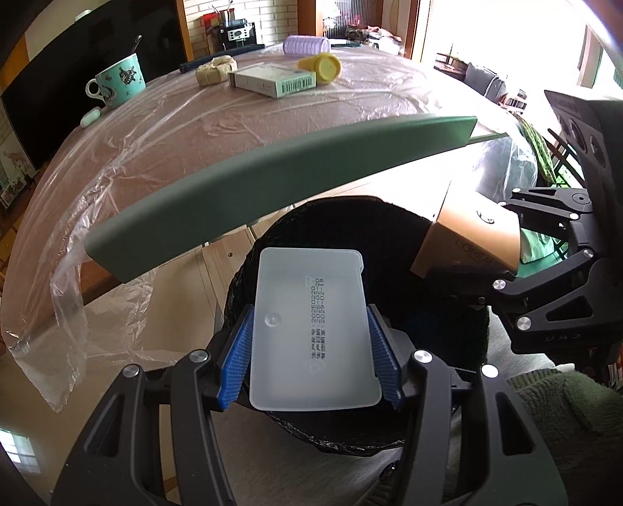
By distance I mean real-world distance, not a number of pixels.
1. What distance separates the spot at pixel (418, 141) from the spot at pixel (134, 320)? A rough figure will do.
It comes to 55 cm.
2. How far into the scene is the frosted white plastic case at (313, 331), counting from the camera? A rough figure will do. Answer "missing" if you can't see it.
Somewhere near 10 cm.
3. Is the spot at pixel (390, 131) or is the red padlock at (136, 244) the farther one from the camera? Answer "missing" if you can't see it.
missing
